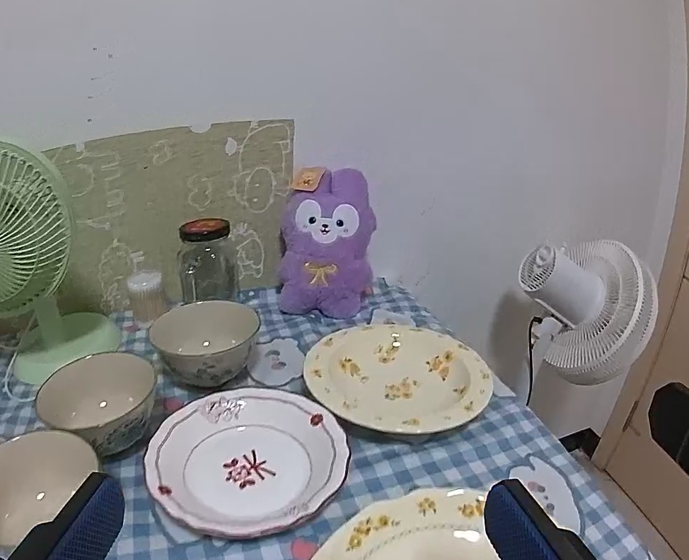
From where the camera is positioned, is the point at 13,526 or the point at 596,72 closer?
the point at 13,526

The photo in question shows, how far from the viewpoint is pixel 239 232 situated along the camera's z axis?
66.5 centimetres

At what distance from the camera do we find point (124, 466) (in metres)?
0.34

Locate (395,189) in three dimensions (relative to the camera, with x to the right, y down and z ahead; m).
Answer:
(0.087, -0.154, 0.728)

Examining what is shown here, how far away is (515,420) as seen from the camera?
42.6 cm

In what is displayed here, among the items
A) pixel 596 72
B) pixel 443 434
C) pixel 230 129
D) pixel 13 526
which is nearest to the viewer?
pixel 13 526

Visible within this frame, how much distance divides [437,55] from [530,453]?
617 millimetres

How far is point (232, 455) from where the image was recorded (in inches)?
14.31

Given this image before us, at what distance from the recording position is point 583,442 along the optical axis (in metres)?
1.31

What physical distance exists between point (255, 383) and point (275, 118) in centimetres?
38.9

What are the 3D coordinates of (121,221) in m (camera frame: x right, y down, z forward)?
(-0.330, -0.098, 0.592)

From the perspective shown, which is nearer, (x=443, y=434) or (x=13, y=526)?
(x=13, y=526)

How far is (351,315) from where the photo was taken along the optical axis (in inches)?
24.74

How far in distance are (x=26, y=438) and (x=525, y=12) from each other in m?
0.98

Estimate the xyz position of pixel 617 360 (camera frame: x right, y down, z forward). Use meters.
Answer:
(0.480, 0.118, 0.645)

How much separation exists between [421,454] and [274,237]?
42.6cm

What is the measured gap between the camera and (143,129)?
0.56 metres

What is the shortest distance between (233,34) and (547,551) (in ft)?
2.18

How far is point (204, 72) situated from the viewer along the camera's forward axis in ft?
1.83

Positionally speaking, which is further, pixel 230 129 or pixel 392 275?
pixel 392 275

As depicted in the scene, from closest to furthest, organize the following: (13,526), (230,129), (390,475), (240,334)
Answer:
(13,526) → (390,475) → (240,334) → (230,129)

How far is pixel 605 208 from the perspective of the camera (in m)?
0.92

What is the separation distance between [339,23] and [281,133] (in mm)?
204
